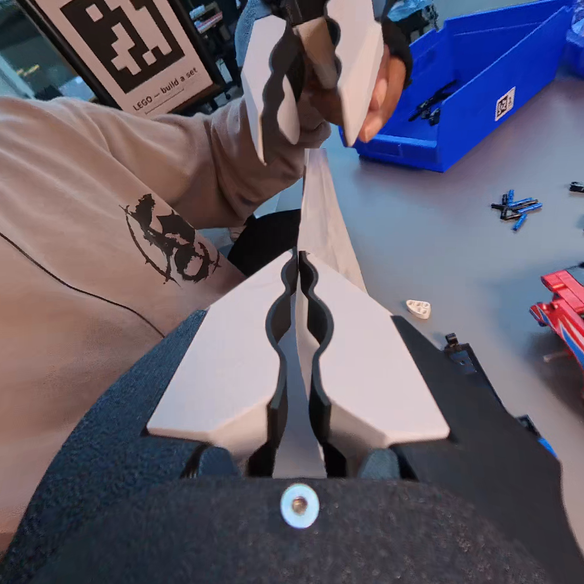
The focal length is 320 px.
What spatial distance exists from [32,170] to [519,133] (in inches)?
23.20

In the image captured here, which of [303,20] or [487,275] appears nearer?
[303,20]

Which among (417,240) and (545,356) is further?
(417,240)

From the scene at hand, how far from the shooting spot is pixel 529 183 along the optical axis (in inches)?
14.61

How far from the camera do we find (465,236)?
1.181 ft

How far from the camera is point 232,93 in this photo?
414.3cm

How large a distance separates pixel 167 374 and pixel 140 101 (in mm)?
801

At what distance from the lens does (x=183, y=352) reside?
0.272 ft

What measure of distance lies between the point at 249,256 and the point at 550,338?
0.37m

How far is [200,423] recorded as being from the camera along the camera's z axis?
0.220 feet

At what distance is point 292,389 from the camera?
32.7 centimetres

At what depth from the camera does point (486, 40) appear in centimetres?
52.3

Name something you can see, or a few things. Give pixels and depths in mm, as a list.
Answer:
- black panel (465, 359): 272 mm
- thin paper sheet (323, 214): 161 mm

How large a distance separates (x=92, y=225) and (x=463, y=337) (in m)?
0.37

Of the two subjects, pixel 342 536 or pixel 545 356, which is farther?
pixel 545 356

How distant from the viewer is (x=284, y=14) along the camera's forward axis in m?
0.20

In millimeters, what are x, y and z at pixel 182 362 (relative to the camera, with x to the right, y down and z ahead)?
(-27, 17, 80)

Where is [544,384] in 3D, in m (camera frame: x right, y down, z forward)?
(0.193, 0.071, 0.240)
